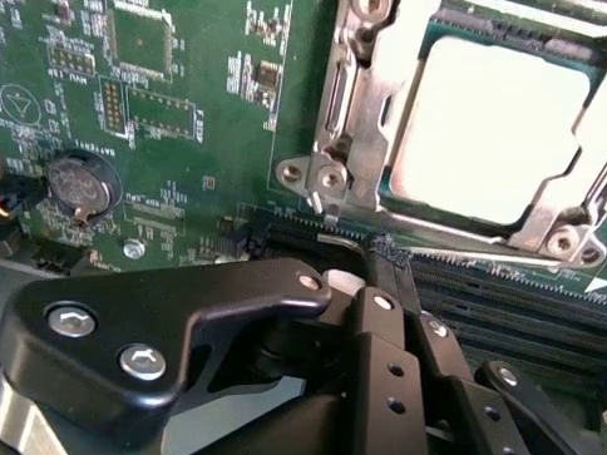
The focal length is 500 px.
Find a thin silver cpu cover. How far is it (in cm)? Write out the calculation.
Position in the image: (496, 112)
Endpoints: (467, 216), (517, 53)
Span in the image = √((517 - 467)² + (216 - 53)²) = 170 px
Actual span ≈ 4.3 cm
Distance from the camera = focal length · actual span / span in the image = 500 · 4.3 / 170 = 12.6 cm
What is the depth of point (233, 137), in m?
0.14
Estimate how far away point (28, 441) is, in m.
0.07
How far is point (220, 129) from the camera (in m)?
0.14
